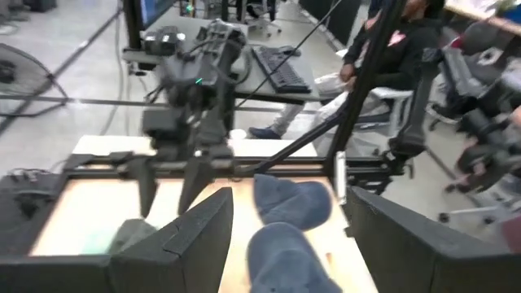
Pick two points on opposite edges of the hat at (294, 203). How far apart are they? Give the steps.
Physical size ≈ 20.9 cm
Endpoints: (254, 198), (331, 208)
Size in pixels = sqrt((331 - 254)^2 + (208 - 198)^2) = 78 px
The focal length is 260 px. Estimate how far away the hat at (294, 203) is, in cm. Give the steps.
Depth = focal length * physical size / size in pixels = 260 * 20.9 / 78 = 69.7 cm
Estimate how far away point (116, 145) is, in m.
0.806
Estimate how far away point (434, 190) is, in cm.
224.2
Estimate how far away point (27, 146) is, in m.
1.940
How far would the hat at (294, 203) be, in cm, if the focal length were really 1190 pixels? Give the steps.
Depth = focal length * physical size / size in pixels = 1190 * 20.9 / 78 = 318.9 cm
